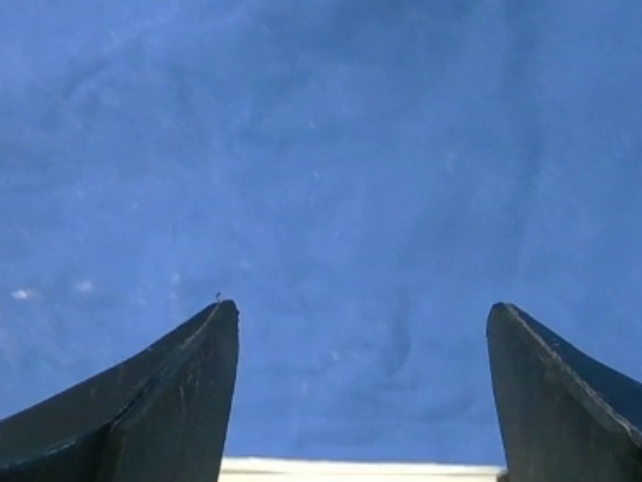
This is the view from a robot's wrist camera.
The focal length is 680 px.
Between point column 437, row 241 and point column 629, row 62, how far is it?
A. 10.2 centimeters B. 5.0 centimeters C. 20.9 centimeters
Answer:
A. 10.2 centimeters
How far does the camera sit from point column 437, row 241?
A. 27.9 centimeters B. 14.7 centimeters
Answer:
A. 27.9 centimeters
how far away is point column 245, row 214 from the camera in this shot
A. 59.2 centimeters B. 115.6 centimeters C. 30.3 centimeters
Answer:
C. 30.3 centimeters
